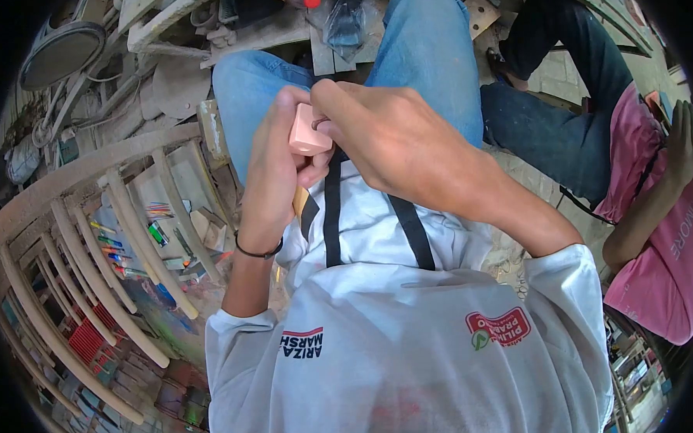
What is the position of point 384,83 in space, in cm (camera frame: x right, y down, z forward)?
(5.0, -18.1, 28.7)

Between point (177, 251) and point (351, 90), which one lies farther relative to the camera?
point (177, 251)

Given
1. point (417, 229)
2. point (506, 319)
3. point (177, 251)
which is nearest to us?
point (506, 319)

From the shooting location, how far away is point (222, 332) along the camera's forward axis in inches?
10.71

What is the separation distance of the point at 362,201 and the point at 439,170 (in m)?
0.153

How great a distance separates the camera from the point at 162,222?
0.635m

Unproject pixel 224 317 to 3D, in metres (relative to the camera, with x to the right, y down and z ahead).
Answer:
(-0.164, 0.132, 0.268)

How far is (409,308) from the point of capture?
0.756 ft

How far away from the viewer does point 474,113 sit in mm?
259

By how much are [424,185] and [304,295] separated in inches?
7.55

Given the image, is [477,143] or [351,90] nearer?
[351,90]

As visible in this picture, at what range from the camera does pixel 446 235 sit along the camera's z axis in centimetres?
27.4

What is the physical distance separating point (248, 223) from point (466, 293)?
0.223 m

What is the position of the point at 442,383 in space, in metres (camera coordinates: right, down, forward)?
(0.070, 0.122, 0.133)

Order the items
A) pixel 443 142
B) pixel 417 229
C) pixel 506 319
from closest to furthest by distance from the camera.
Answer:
pixel 443 142 → pixel 506 319 → pixel 417 229

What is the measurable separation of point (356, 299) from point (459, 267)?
0.148 meters

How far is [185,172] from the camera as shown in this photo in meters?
0.574

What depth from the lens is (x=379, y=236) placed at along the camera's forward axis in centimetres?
27.2

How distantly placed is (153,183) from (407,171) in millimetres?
818

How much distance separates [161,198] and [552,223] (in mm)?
912

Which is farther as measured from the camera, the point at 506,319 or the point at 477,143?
the point at 477,143

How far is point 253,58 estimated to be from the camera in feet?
1.080

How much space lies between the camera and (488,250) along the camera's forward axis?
0.311m
